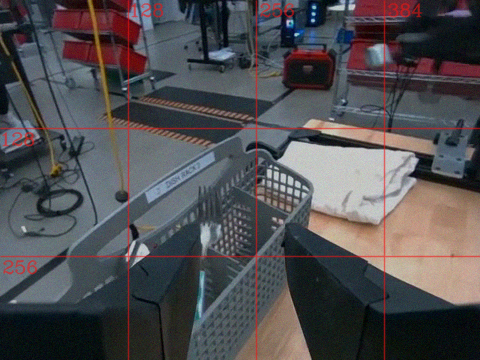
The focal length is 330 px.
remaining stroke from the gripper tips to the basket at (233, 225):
30.0 cm
